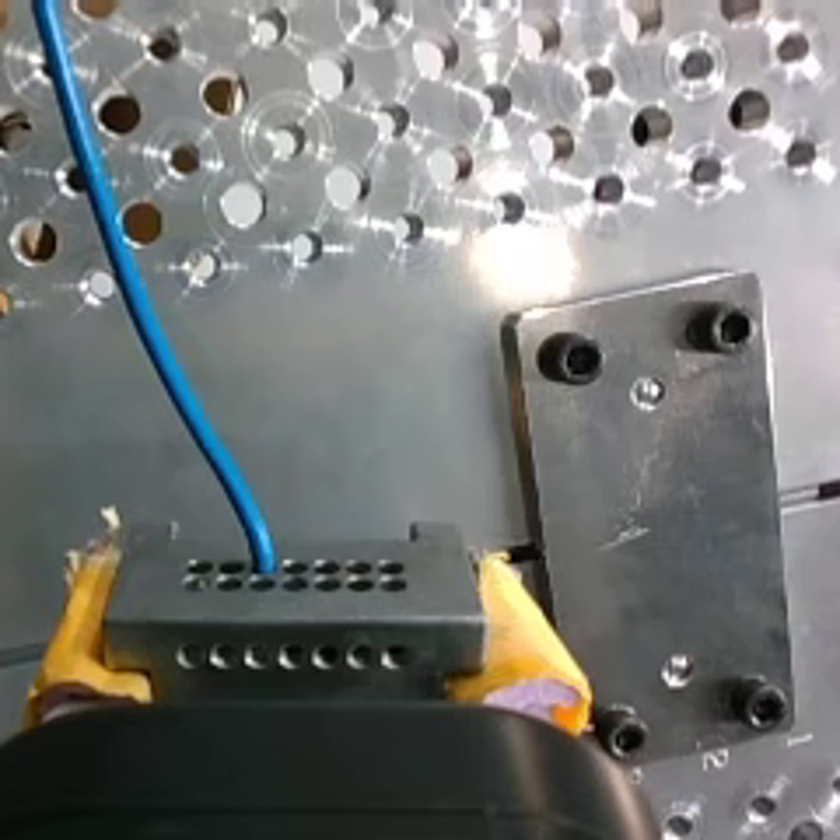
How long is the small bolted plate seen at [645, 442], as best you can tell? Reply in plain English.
Measured end to end, the small bolted plate seen at [645, 442] is approximately 9.9 centimeters.
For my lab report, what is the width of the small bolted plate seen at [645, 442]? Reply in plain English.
The physical width of the small bolted plate seen at [645, 442] comes out to 5.0 centimeters.
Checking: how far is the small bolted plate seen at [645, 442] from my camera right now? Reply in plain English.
In this image, the depth of the small bolted plate seen at [645, 442] is roughly 21.3 centimeters.
